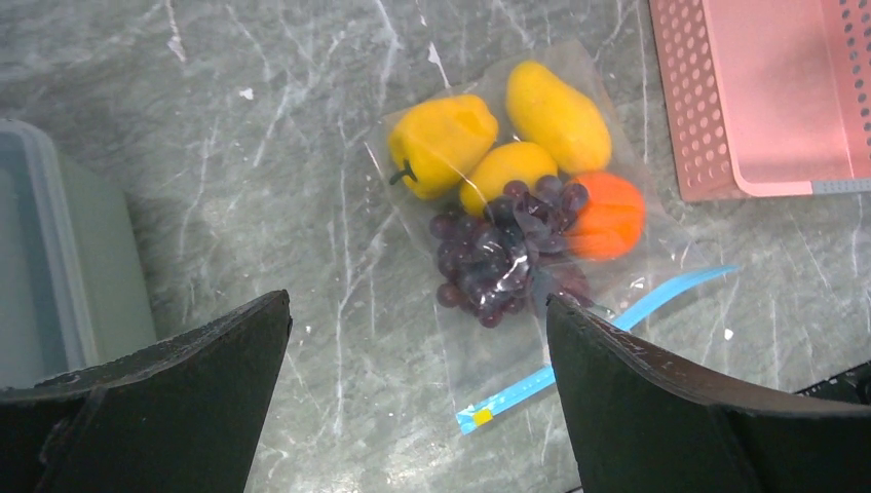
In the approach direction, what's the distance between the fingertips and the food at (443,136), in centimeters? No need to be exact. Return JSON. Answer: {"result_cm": 20}
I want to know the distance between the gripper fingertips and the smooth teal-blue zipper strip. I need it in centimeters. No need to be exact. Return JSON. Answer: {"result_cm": 23}
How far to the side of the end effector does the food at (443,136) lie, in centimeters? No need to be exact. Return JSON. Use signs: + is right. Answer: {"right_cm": 1}
